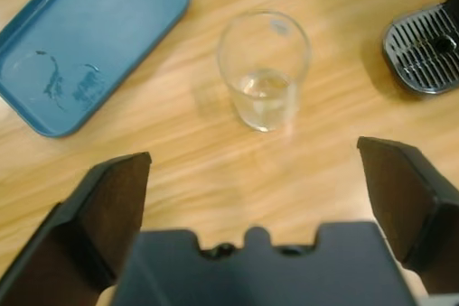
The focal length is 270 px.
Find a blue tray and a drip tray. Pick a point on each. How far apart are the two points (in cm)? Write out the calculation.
Blue tray: pixel (97, 19), depth ≈ 31.9 cm
Drip tray: pixel (432, 60), depth ≈ 25.0 cm
Offset across the image ≈ 36.4 cm
Depth offset = 31.9 - 25.0 = 6.9 cm
Straight-line distance = √(offset across the image² + depth offset²) = √(36.4² + 6.9²) = 37.0 cm
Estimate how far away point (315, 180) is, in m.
0.27
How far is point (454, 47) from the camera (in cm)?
24.9
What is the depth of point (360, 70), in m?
0.28
